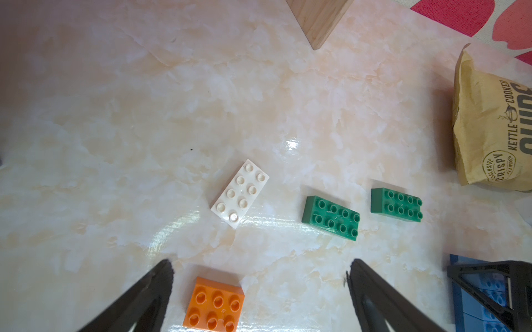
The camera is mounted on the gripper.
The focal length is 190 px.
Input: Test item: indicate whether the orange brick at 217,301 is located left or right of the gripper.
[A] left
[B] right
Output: A
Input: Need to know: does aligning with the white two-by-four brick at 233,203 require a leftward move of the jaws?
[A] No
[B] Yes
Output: B
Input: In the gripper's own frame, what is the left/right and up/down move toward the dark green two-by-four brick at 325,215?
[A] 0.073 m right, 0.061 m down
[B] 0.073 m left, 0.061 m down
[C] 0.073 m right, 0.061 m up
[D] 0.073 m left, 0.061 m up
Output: A
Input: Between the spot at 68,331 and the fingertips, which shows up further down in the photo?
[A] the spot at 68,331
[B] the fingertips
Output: A
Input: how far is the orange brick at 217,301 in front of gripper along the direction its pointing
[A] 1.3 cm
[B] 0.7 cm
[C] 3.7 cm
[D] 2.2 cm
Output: C
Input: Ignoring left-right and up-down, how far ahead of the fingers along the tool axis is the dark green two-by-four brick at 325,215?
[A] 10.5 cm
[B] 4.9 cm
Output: A
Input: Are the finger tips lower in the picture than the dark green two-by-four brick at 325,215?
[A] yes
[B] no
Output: A
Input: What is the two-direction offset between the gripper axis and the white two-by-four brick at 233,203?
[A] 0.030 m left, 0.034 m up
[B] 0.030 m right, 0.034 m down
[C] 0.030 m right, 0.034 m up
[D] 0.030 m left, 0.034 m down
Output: D
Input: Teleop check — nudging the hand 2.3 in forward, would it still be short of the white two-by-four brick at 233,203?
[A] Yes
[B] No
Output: A
